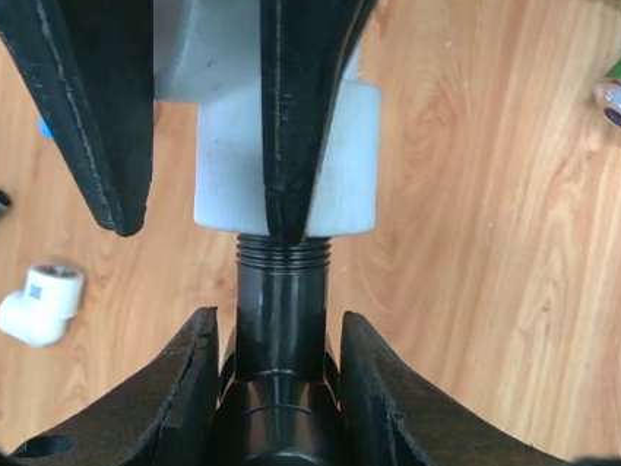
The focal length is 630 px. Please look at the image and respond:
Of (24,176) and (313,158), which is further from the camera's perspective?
(24,176)

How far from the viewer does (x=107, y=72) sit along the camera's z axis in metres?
0.087

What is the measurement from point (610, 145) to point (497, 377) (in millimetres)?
142

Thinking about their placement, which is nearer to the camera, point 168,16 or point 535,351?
point 168,16

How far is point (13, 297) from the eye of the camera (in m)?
0.431

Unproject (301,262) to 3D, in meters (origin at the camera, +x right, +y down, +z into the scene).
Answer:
(-0.002, 0.006, 0.118)

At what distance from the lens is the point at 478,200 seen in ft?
1.200

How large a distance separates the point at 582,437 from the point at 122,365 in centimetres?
29.9

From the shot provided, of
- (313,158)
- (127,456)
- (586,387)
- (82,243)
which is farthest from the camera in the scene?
(82,243)

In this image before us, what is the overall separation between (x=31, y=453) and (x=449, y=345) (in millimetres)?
328

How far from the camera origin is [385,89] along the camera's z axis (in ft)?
1.249

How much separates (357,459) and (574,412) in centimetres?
28.9

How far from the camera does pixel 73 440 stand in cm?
7.3

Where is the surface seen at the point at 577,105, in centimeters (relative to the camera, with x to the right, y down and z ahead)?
(14.4, -6.9, 34.8)

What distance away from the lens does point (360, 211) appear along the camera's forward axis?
0.115 metres

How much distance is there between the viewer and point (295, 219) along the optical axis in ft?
0.329

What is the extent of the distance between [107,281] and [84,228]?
42mm

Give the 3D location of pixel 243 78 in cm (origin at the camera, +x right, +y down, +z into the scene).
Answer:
(-1.1, -2.5, 10.5)

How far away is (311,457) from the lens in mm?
94

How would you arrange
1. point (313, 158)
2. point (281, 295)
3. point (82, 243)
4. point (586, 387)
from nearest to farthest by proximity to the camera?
1. point (313, 158)
2. point (281, 295)
3. point (586, 387)
4. point (82, 243)

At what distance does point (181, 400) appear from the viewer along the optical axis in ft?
0.295

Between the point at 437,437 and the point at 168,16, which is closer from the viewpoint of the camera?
the point at 437,437

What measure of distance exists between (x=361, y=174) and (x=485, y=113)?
0.892 feet
